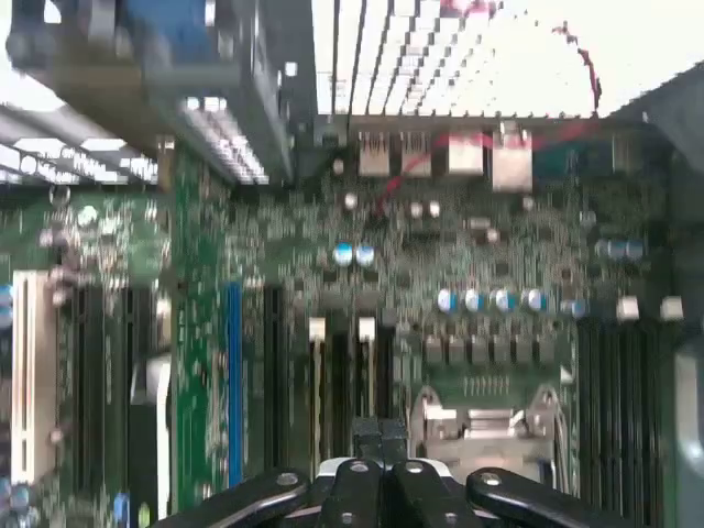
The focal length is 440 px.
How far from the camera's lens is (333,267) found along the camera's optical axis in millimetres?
198

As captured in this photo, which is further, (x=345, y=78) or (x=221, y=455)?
(x=221, y=455)

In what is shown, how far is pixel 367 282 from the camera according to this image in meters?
0.198

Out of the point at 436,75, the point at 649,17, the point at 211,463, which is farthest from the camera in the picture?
the point at 211,463

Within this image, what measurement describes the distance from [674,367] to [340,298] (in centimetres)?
16.3

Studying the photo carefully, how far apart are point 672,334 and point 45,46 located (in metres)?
0.256

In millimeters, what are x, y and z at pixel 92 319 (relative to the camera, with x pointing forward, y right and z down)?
(186, -111, 21)

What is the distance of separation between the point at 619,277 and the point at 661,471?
9.3 cm

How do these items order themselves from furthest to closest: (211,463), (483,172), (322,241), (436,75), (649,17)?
(322,241), (483,172), (211,463), (436,75), (649,17)

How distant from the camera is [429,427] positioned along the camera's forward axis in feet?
0.638

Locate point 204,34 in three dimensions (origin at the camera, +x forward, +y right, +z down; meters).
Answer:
(0.084, -0.028, -0.046)

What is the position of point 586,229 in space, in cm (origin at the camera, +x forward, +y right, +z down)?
(20.4, 11.1, -1.9)

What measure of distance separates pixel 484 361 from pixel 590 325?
5.3 cm

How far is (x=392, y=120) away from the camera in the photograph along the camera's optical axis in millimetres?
168

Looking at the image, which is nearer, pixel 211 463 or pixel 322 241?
pixel 211 463

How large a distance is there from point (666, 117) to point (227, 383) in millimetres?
195

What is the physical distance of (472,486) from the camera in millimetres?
106

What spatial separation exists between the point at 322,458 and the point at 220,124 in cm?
14.6

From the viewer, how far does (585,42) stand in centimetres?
11.3

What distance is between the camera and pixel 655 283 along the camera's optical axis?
204mm

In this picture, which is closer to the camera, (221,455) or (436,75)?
(436,75)

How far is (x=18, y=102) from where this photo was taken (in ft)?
0.347

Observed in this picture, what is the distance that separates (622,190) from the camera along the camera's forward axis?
206mm
